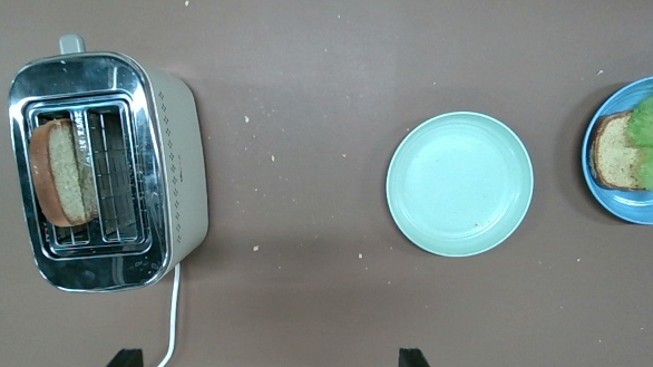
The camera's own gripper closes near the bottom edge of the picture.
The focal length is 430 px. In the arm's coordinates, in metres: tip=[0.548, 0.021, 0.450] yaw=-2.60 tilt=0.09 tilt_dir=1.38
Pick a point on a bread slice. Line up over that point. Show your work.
Bread slice: pixel (65, 189)
Spot straight below the gripper: (311, 189)
Gap right in the picture ~ -0.228 m
Gap up in the picture ~ 0.033 m
Picture right, in the arm's axes = (cos(yaw), sin(yaw)) = (cos(-2.60), sin(-2.60)) = (-0.857, -0.516)
Picture up, in the arm's axes = (-sin(yaw), cos(yaw)) = (0.516, -0.857)
Move = gap right * picture right + gap up * picture up = -0.228 * (-0.857, -0.516) + 0.033 * (0.516, -0.857) = (0.212, 0.089) m
Target = tip + move = (0.548, 0.021) + (0.212, 0.089) = (0.760, 0.110) m
Length of the move = sqrt(0.212**2 + 0.089**2) = 0.230 m
Already lined up (within 0.02 m)? 0.230 >= 0.02, so no
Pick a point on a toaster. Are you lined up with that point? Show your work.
Toaster: pixel (132, 112)
Spot straight below the gripper: (311, 189)
Gap right in the picture ~ -0.171 m
Gap up in the picture ~ 0.105 m
Picture right, in the arm's axes = (cos(yaw), sin(yaw)) = (cos(-2.60), sin(-2.60)) = (-0.857, -0.516)
Picture up, in the arm's axes = (-sin(yaw), cos(yaw)) = (0.516, -0.857)
Move = gap right * picture right + gap up * picture up = -0.171 * (-0.857, -0.516) + 0.105 * (0.516, -0.857) = (0.201, -0.002) m
Target = tip + move = (0.548, 0.021) + (0.201, -0.002) = (0.749, 0.019) m
Length of the move = sqrt(0.201**2 + (-0.002)**2) = 0.201 m
Lined up (within 0.02 m)? 0.201 >= 0.02, so no
